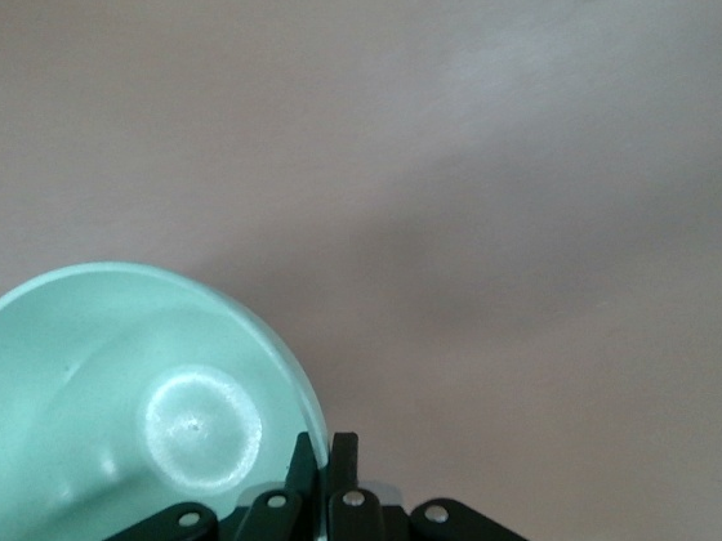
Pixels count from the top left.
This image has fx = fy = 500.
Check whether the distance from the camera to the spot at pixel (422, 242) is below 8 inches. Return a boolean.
false
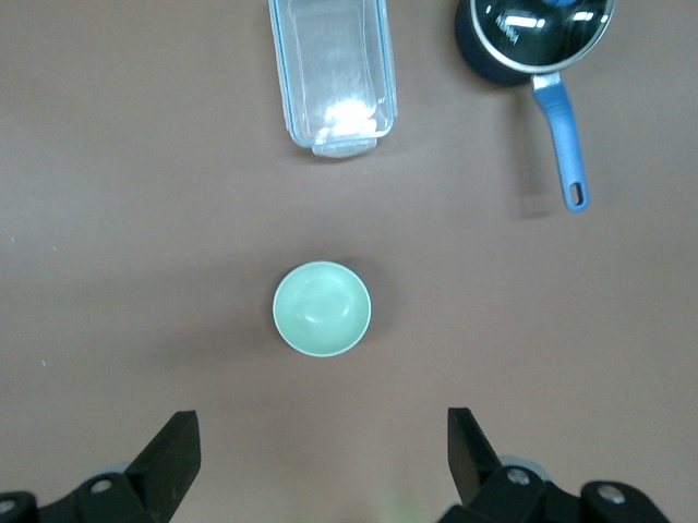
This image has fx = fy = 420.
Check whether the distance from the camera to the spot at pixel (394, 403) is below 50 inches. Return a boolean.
true
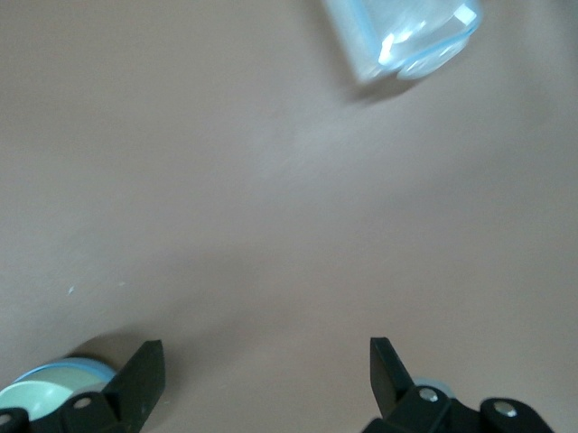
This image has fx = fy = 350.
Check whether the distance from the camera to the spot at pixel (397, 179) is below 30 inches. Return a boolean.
true
